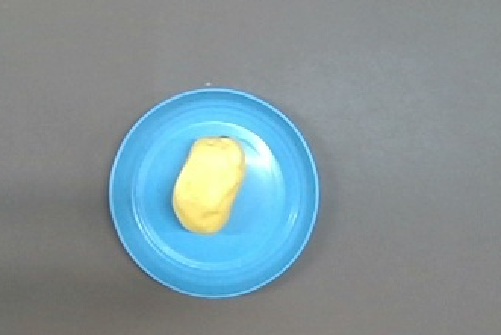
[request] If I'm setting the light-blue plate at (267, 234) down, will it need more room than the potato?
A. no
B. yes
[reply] B. yes
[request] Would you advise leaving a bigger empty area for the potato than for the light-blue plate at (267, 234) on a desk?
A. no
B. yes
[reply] A. no
